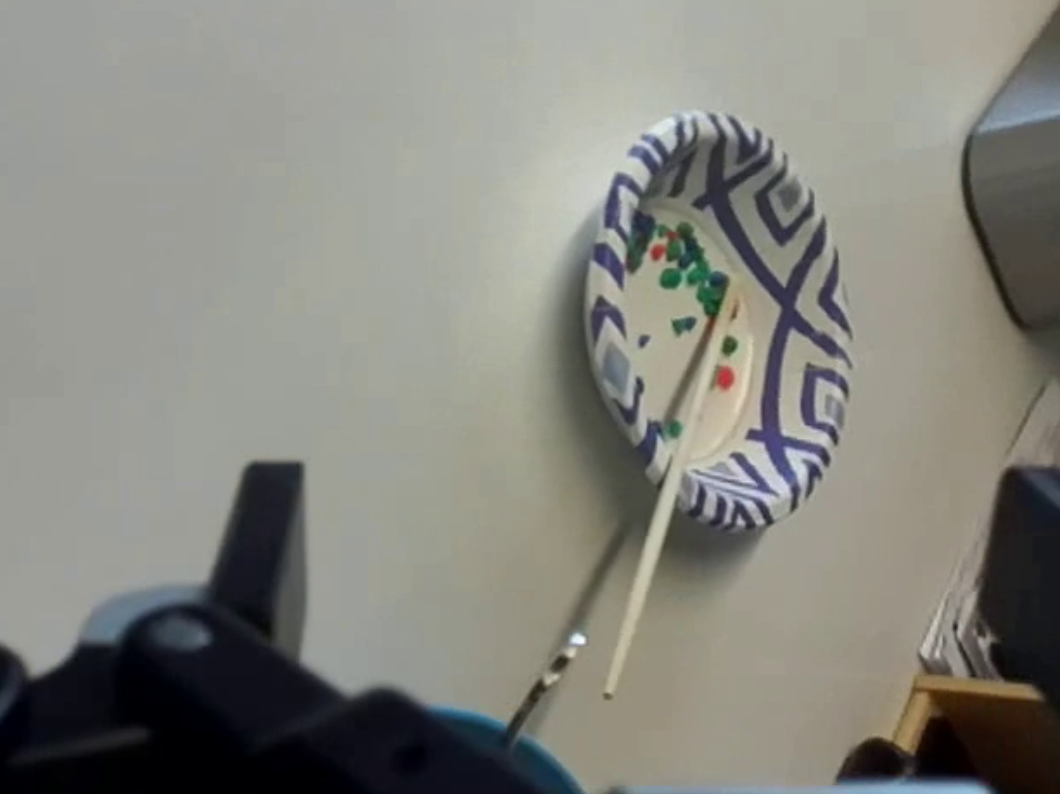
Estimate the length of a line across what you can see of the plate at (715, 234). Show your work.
True span: about 14.7 cm
Edges: (683, 112), (749, 529)
Span in pixels = sqrt((749 - 683)^2 + (529 - 112)^2) = 422 px
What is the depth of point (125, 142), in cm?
33.7
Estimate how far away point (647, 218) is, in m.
0.470
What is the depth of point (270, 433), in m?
0.360
